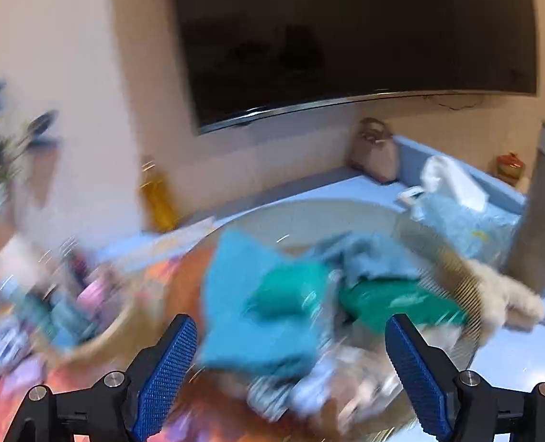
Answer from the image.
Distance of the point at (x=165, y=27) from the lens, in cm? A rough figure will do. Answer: approximately 34 cm
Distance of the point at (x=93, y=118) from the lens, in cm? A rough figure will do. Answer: approximately 37 cm
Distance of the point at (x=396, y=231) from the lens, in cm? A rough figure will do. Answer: approximately 30 cm
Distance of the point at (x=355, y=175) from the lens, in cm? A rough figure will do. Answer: approximately 55 cm
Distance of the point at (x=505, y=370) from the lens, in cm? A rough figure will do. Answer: approximately 19 cm
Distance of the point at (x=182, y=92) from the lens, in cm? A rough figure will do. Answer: approximately 40 cm
